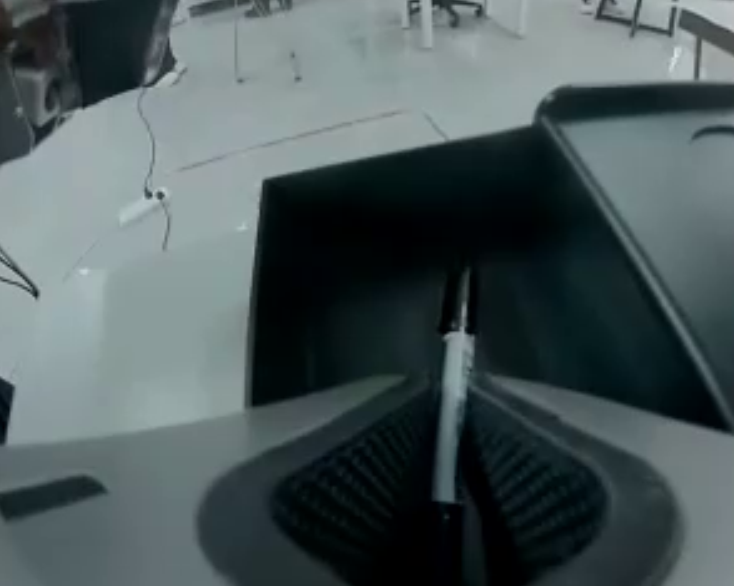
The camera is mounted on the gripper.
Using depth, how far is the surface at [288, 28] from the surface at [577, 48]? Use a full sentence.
A straight line from the surface at [288, 28] to the surface at [577, 48] would be 2217 mm long.
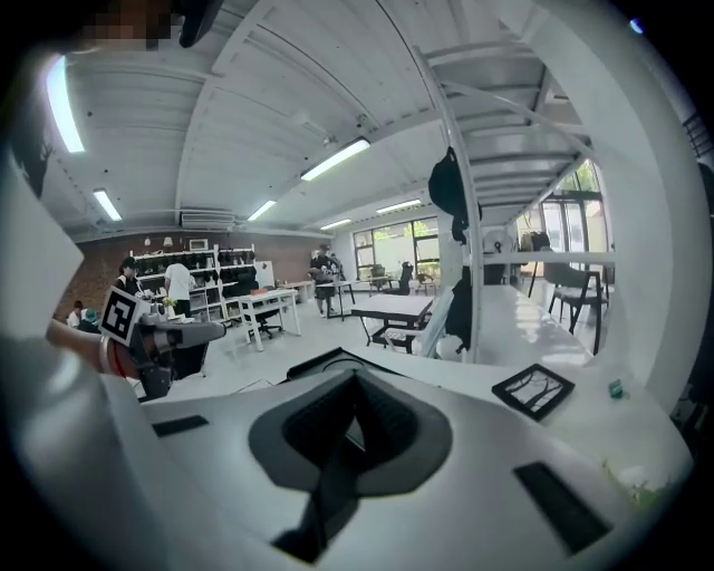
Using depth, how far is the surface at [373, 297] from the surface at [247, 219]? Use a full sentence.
A straight line from the surface at [373, 297] to the surface at [247, 219] would be 4259 mm long.
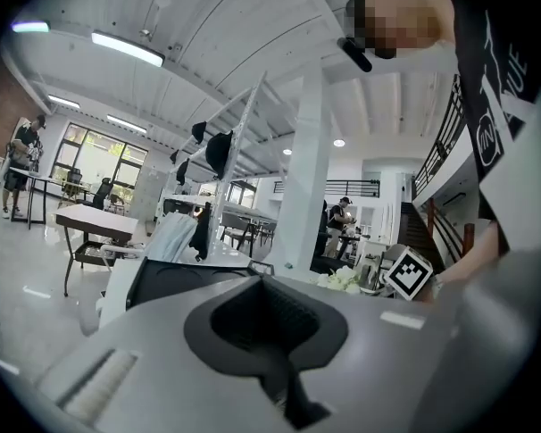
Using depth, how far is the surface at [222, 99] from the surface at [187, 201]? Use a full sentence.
A straight line from the surface at [222, 99] to the surface at [187, 201] would be 2011 mm long.
